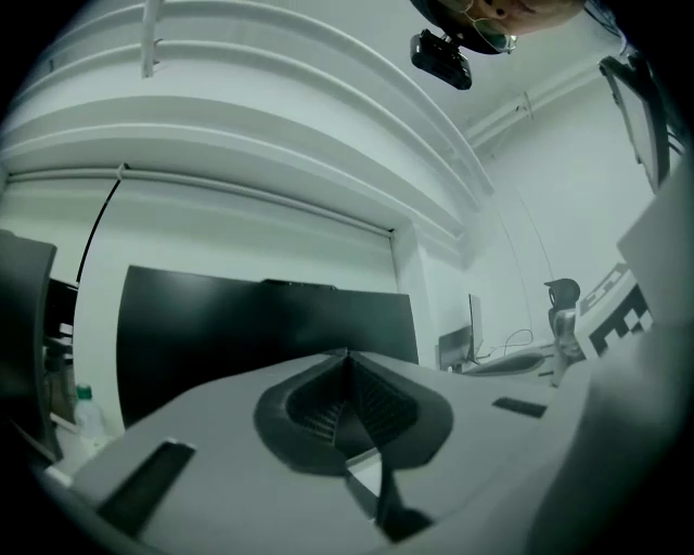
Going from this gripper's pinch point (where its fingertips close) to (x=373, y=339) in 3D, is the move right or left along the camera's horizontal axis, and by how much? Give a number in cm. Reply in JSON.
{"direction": "right", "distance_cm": 4.0}

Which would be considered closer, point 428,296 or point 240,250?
point 240,250

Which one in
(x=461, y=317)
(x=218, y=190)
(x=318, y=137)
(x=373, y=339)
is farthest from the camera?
(x=461, y=317)

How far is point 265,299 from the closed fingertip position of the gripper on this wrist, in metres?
0.16

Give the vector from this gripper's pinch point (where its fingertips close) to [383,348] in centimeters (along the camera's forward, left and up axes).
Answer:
(18.3, -6.0, -8.7)

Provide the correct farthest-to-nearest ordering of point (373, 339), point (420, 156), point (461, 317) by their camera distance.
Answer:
point (461, 317) > point (420, 156) > point (373, 339)

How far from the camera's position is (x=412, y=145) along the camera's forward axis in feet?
2.41

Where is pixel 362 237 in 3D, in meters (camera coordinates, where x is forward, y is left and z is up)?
(1.047, -0.097, 0.244)

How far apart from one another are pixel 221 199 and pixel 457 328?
165.7cm

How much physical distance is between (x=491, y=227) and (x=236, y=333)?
210.0 centimetres

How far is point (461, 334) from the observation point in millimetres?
936

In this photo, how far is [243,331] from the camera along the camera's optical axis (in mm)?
184

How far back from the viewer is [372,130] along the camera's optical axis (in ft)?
3.20

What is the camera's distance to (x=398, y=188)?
103.9 cm

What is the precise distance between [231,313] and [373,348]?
0.24 metres

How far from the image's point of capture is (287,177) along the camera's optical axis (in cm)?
68.3

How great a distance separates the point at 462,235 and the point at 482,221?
26.8 centimetres

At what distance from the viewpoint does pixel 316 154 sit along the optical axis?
75.6cm

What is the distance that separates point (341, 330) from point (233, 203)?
0.78 metres

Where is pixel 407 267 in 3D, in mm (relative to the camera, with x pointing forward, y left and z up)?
(1066, -401, 55)

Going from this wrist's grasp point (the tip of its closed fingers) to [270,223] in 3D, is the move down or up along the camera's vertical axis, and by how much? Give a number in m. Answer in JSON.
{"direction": "up", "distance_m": 0.303}

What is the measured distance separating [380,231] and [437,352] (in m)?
0.87

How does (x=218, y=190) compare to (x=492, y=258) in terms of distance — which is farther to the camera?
(x=492, y=258)

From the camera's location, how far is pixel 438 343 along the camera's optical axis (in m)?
0.78

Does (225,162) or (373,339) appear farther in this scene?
(225,162)

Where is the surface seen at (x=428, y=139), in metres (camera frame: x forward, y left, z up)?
(1.401, -0.904, 1.521)

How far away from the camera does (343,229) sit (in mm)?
976
